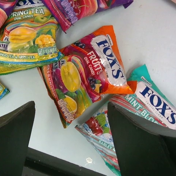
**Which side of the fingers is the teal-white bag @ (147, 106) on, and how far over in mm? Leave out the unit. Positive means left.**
-124

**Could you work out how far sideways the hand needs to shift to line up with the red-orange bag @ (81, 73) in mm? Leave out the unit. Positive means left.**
-16

